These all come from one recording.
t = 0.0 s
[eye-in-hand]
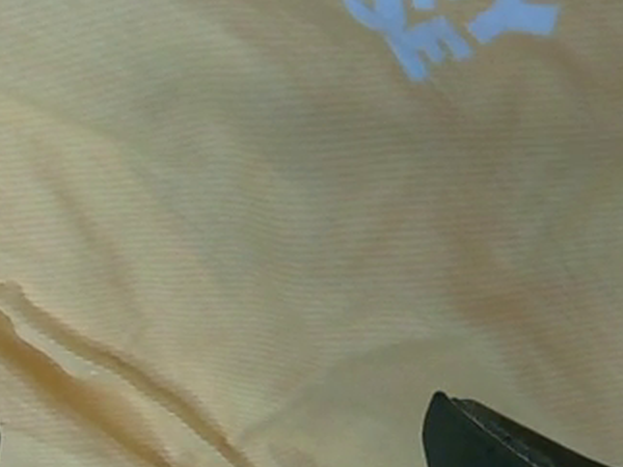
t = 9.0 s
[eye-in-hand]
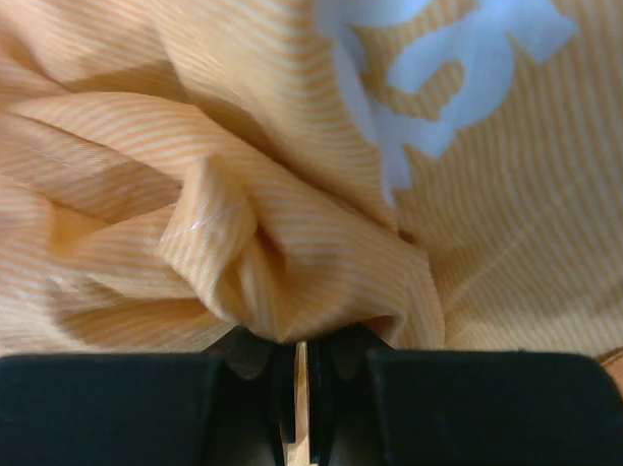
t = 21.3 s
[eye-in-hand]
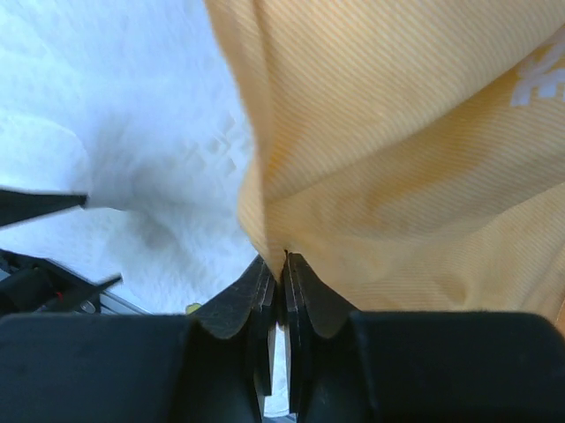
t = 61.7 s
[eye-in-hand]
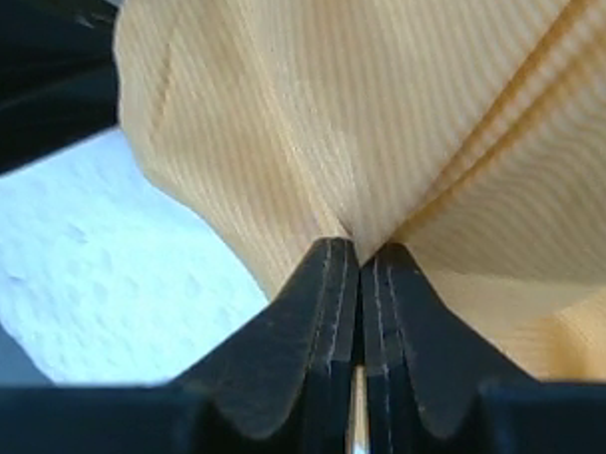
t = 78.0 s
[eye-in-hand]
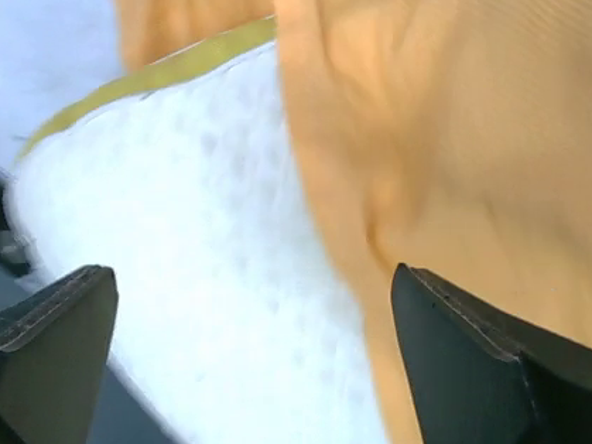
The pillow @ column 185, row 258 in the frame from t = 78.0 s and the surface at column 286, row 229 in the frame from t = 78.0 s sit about 0.054 m from each other.
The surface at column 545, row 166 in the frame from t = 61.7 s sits 0.147 m from the camera.
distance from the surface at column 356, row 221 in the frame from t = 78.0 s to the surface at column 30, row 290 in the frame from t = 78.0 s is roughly 0.333 m
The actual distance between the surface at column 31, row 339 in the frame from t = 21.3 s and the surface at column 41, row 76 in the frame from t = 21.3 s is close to 0.406 m.
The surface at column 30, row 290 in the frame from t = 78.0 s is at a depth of 0.447 m.
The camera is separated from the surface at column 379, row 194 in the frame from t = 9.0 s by 0.108 m.
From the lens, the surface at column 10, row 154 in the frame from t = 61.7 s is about 0.216 m away.
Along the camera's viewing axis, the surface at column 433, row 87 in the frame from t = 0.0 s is 0.223 m out.
